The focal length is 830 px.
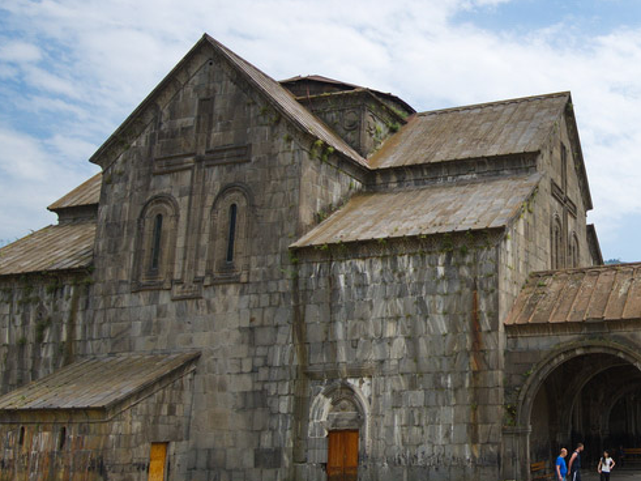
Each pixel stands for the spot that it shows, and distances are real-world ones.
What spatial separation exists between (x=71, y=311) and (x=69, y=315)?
123mm

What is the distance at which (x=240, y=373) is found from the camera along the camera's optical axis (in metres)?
21.9

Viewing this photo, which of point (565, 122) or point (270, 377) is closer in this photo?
point (270, 377)

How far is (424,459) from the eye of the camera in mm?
19329

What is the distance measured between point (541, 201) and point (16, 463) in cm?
1565

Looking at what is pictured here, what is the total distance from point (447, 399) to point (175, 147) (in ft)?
36.6

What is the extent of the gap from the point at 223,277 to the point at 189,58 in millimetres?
6904

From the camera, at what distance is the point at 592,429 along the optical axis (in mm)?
27640

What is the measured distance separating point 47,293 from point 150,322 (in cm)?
423

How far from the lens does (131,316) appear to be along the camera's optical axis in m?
24.1

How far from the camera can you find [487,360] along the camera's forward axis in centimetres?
1926

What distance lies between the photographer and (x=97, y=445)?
2007 centimetres

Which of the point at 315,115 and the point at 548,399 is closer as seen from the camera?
the point at 548,399

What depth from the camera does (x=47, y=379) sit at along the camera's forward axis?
23.3 meters

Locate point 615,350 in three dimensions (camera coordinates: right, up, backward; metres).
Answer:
(6.76, -2.52, -18.34)

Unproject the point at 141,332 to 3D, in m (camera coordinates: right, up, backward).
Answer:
(-5.02, -2.61, -23.81)

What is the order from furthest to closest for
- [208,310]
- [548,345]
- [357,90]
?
[357,90], [208,310], [548,345]

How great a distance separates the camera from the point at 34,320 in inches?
1025

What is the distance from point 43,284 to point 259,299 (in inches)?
309

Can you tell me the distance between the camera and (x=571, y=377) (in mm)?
22821

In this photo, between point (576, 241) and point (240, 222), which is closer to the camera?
point (240, 222)

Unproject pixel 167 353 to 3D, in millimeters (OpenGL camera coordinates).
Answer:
(-4178, -3118, -23103)

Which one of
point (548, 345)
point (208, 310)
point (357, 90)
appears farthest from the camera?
point (357, 90)
